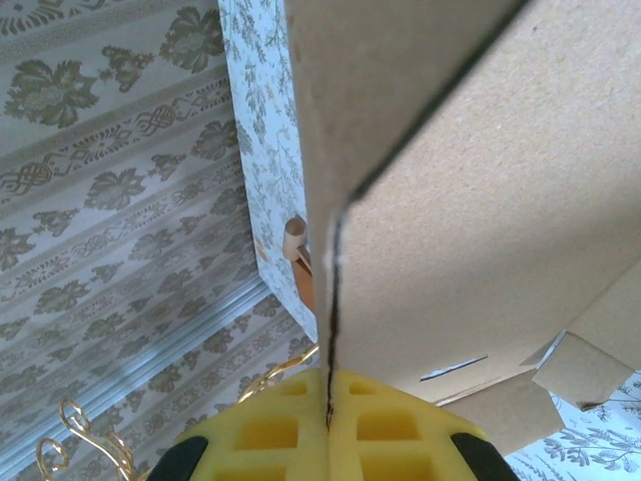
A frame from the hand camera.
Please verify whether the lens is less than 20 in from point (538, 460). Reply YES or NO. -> YES.
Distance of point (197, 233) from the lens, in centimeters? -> 63.6 cm.
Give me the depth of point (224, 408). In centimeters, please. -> 82.7 cm.
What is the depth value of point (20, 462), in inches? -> 29.4 in.
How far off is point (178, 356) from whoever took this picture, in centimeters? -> 86.0 cm.
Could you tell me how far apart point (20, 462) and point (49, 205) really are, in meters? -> 0.645 m.
